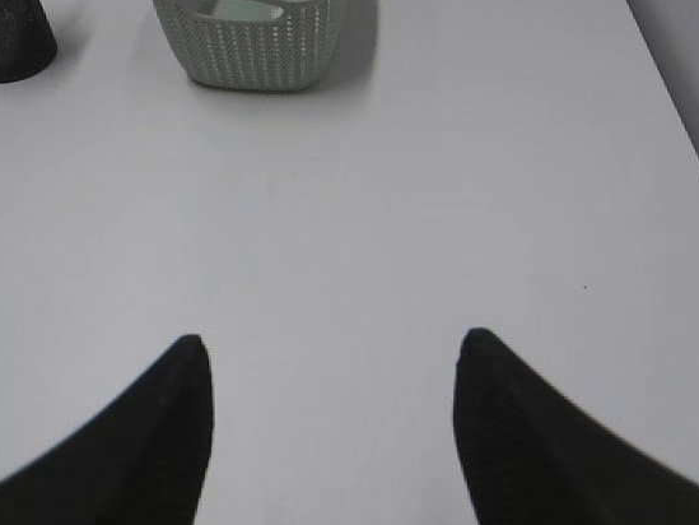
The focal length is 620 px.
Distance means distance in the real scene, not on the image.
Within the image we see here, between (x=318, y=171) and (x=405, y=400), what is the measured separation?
0.187 m

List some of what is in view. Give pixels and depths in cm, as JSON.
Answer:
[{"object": "basket", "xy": [250, 24], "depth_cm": 45.2}]

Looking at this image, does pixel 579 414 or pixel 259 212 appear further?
pixel 259 212

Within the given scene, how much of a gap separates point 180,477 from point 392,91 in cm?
45.4

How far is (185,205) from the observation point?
1.429 feet

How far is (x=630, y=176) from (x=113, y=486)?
0.459 metres

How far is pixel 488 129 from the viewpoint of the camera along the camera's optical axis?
19.21 inches

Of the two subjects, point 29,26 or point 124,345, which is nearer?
point 124,345

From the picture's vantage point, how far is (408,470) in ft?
1.078

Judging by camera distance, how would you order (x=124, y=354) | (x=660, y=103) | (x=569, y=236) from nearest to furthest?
(x=124, y=354) < (x=569, y=236) < (x=660, y=103)

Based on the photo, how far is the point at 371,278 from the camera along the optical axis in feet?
1.316

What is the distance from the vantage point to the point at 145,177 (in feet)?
1.478

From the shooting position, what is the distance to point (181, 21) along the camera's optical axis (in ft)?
1.509

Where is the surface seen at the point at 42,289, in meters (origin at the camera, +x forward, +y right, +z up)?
(0.391, -0.192, -0.017)

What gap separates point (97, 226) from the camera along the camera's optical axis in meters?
0.423

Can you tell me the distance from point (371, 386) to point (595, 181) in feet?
0.763

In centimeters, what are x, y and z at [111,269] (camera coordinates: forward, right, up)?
(40.1, -15.3, -0.4)

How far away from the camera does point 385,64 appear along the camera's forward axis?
53.5 cm
